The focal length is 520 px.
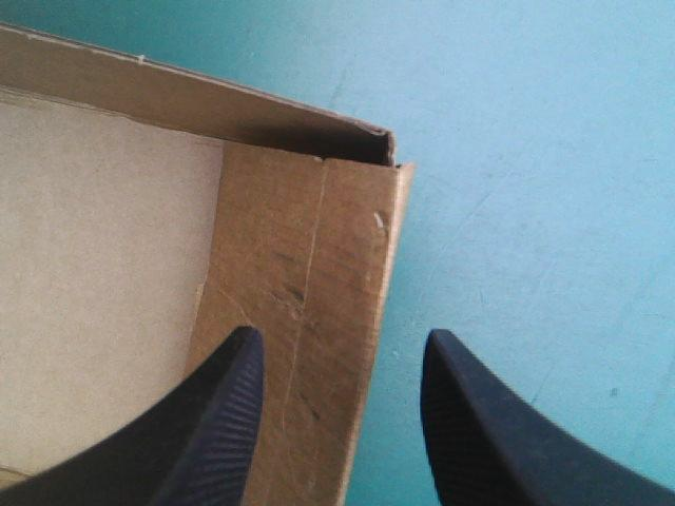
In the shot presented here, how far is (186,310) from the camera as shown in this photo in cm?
24.3

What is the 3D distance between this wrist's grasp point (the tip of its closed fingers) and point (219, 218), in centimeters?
12.9

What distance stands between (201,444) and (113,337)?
0.19m

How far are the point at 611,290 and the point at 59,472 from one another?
0.24 meters

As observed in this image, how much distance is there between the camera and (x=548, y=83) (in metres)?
0.24

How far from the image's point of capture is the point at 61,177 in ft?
0.78

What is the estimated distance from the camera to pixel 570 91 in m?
0.24

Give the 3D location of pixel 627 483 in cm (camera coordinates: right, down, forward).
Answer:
(3.6, 3.2, 6.5)

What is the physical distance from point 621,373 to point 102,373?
0.24 metres

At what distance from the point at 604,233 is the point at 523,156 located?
0.05 metres

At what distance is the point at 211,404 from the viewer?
84mm

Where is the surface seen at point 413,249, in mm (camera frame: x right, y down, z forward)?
(37, 10, 246)

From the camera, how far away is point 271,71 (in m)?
0.24

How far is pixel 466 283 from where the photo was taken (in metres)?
0.25

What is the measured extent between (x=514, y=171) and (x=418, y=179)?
0.04 m

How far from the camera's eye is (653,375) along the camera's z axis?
250 millimetres

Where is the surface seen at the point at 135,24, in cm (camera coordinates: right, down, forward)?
(-9.1, -9.3, 23.9)

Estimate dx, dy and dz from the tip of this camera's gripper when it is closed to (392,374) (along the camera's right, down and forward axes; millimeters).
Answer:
(26, 38, 128)

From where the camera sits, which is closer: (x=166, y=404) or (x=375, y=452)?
(x=166, y=404)

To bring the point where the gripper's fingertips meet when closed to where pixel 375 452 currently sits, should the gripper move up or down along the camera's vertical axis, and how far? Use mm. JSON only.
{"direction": "down", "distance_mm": 76}

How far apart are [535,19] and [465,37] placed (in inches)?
1.27

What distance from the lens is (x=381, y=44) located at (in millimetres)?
240

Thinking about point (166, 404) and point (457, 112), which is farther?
point (457, 112)

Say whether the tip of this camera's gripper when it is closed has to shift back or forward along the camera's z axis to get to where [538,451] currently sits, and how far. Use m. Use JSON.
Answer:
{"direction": "back", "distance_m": 0.050}
